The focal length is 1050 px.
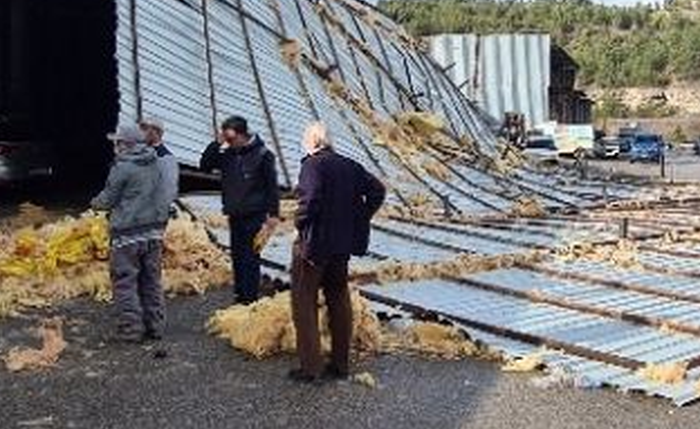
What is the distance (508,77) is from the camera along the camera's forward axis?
46.4 metres

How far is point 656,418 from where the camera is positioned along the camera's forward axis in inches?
235

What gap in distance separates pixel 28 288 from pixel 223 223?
11.8ft

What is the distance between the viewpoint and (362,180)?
6.96 metres

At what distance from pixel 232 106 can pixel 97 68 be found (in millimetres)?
10581

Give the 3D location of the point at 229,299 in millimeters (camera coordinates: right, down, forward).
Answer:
(-1044, 742, 9581)

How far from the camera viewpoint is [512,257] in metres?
11.5

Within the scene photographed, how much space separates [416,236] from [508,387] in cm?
664

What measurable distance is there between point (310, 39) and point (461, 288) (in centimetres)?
1330

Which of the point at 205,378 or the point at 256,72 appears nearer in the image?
the point at 205,378

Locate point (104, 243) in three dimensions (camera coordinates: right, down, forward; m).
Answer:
(-2.37, 0.27, 10.65)

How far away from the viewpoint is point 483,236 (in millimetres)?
13628

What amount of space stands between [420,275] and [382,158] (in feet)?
28.4

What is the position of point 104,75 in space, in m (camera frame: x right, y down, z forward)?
(-5.86, -3.37, 25.89)

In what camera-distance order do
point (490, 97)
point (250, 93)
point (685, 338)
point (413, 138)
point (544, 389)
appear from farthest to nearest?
point (490, 97) > point (413, 138) > point (250, 93) > point (685, 338) > point (544, 389)

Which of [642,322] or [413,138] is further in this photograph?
[413,138]

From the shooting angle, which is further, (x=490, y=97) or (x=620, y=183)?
(x=490, y=97)

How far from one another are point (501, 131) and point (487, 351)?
29480 millimetres

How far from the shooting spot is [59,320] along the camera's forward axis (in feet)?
28.4

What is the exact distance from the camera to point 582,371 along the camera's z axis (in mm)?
6853

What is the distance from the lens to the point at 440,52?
45749 mm

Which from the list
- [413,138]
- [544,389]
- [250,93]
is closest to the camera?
[544,389]

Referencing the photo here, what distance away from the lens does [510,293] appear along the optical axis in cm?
962
